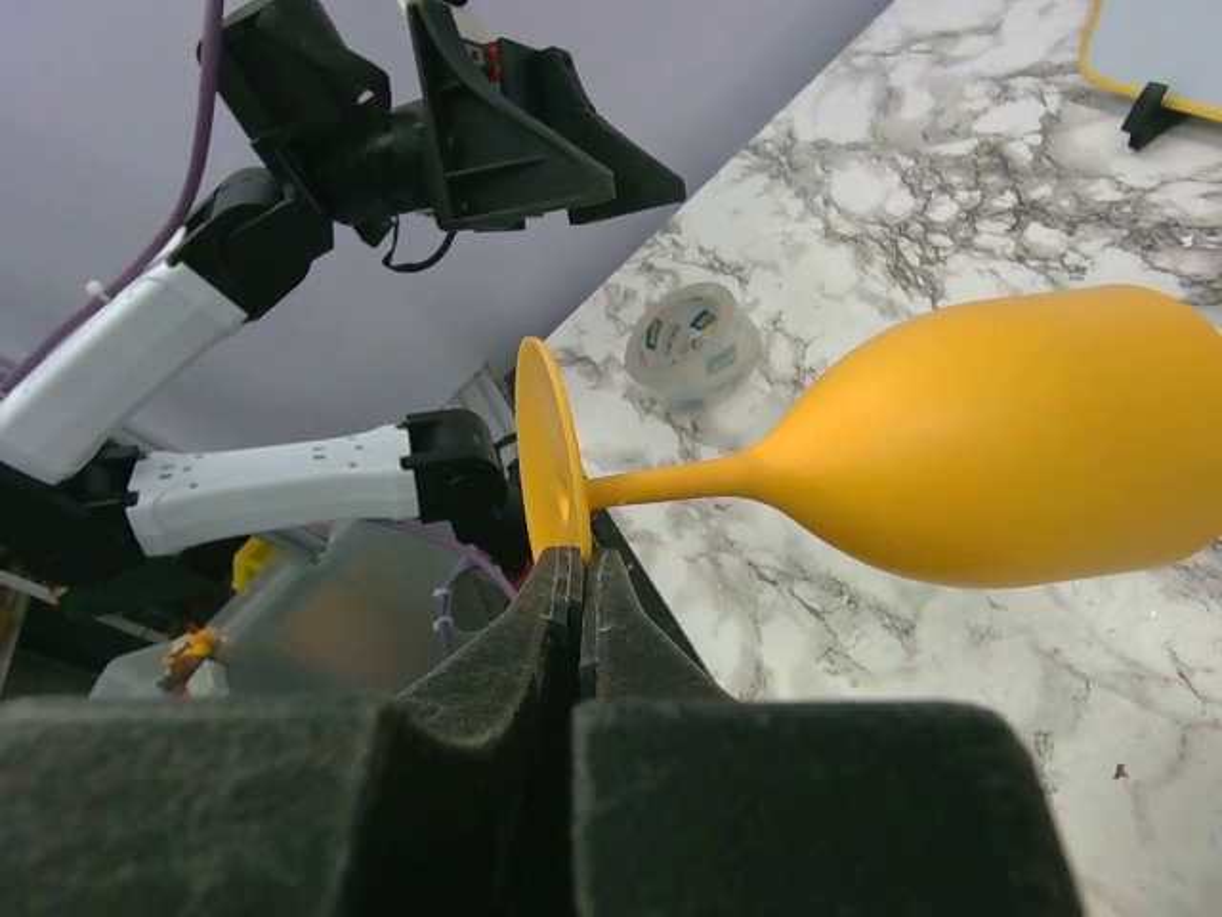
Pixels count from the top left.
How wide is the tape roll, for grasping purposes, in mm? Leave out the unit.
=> 95
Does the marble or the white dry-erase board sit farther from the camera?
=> marble
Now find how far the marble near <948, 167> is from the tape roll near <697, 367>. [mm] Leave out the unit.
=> 265
